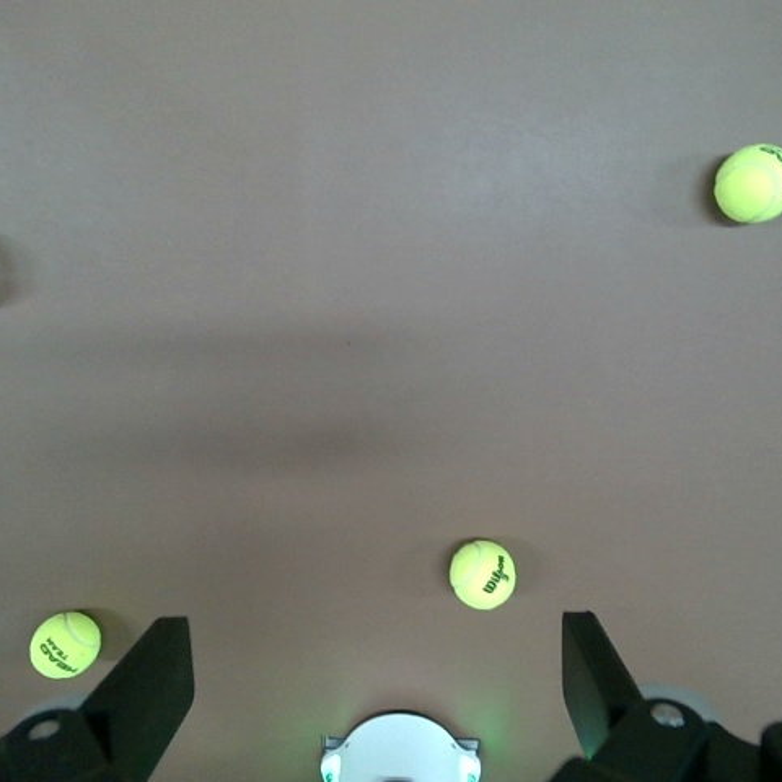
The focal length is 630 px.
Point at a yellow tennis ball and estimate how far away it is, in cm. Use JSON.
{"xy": [758, 180], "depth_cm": 53.7}
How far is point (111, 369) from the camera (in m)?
0.645
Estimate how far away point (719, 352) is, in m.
0.629
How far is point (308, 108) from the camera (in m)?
0.580
